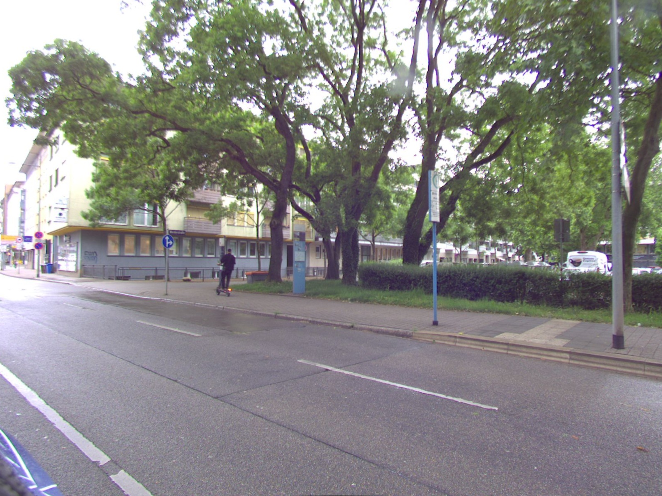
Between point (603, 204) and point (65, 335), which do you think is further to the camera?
point (603, 204)

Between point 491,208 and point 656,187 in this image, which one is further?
point 656,187

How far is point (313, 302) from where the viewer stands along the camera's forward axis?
14.5 meters

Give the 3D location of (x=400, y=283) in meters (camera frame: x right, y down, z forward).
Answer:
(2.76, 1.37, 16.20)

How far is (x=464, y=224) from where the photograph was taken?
2215cm

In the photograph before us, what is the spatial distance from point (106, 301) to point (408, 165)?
16.0m

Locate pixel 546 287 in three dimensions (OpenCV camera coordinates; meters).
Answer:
(6.81, 1.20, 12.87)

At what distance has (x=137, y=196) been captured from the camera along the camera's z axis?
2580 centimetres

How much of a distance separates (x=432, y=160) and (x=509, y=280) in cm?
828

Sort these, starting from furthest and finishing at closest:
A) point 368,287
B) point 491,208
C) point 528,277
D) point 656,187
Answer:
1. point 656,187
2. point 491,208
3. point 368,287
4. point 528,277

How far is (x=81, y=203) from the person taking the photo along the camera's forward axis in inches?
1247

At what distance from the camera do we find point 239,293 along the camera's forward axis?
18.4 m

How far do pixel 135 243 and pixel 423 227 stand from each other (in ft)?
85.0

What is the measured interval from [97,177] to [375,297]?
21967 mm

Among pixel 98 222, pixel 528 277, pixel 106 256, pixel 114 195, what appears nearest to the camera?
pixel 528 277

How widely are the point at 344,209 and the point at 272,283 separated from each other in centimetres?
469

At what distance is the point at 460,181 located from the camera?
17628mm

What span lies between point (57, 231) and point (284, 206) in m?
25.1

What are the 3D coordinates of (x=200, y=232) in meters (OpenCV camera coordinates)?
(-12.04, -1.38, 38.39)

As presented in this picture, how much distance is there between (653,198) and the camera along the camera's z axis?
150ft

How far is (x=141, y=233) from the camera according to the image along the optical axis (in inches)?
1380

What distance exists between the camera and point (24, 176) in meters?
69.2

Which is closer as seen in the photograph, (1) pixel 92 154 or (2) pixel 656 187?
(1) pixel 92 154
